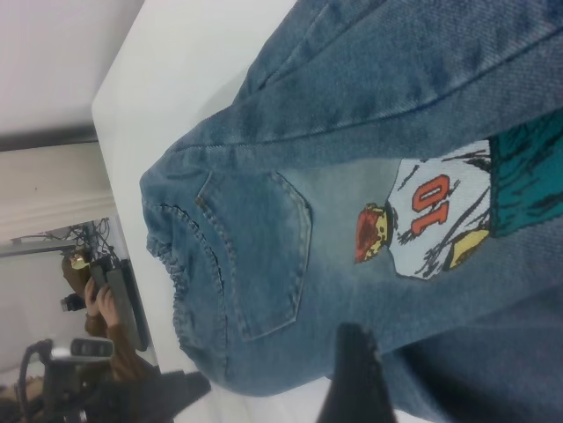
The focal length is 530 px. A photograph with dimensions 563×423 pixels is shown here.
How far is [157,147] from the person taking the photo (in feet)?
1.781

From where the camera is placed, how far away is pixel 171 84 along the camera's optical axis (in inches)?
17.95

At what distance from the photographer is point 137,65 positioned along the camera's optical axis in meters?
0.531

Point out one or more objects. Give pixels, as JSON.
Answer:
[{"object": "person", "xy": [101, 326]}, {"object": "pants", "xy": [290, 229]}]

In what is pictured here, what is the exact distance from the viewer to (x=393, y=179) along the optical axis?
0.693ft

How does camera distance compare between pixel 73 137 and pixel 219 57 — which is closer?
pixel 219 57

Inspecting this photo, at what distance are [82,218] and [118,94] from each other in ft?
0.873

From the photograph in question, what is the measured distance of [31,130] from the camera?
2.633 feet

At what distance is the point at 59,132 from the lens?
2.788 ft

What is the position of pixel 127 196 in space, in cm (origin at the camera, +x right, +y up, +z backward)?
(-20.3, 2.6, -73.4)

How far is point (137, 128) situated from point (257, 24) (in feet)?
1.063

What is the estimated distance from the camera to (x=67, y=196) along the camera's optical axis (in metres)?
0.814

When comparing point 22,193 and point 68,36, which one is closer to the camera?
point 68,36

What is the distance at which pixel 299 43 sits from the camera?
0.823ft

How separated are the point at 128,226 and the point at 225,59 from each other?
0.481 meters

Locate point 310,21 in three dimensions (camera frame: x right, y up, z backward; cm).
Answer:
(1.5, 8.7, -24.0)

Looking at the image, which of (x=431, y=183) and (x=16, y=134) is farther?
(x=16, y=134)

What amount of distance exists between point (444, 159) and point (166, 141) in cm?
36.8
